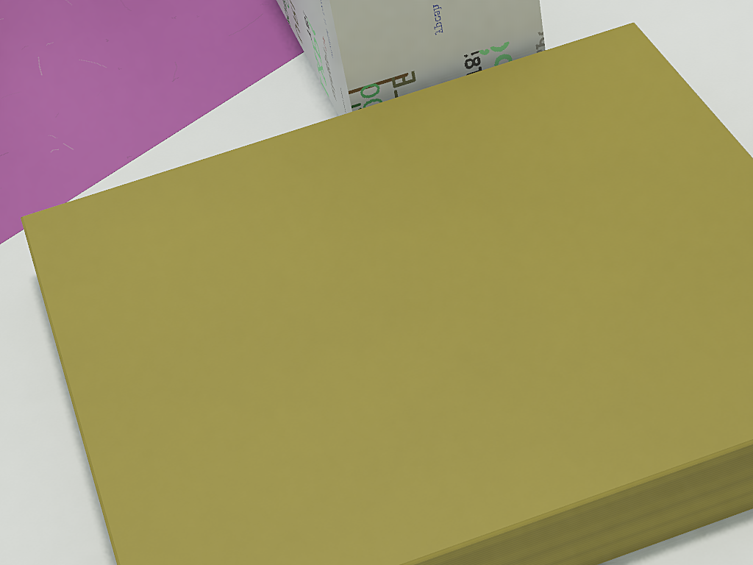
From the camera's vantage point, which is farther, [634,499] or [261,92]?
[261,92]

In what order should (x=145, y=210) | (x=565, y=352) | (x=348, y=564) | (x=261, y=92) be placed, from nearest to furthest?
(x=348, y=564)
(x=565, y=352)
(x=145, y=210)
(x=261, y=92)

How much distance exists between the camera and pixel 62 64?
67.5 centimetres

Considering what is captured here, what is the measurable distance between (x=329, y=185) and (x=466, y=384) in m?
0.101

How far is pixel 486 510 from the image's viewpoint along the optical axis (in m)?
0.439

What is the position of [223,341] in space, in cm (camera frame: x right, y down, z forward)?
(-4.2, 1.6, 50.2)

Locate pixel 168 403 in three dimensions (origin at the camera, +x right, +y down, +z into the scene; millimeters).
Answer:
(-56, 32, 486)

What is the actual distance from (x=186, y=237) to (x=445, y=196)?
0.078 meters

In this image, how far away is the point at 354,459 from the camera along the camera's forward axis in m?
0.459

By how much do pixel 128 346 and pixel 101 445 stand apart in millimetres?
39

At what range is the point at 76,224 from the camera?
21.85 inches

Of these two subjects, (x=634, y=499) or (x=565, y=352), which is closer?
(x=634, y=499)

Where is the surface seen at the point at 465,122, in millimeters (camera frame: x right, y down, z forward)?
(28, -50, 563)

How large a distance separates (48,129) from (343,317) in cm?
18.8

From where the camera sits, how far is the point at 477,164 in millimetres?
546

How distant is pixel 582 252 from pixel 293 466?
10.6cm

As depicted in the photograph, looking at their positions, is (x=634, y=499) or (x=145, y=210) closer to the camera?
(x=634, y=499)

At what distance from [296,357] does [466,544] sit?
85 mm

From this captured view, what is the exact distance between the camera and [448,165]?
21.56 inches

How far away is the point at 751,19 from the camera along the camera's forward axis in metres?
0.625

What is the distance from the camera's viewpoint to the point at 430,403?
470mm

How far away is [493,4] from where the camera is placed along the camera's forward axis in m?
0.577

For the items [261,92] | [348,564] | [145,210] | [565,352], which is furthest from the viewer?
[261,92]
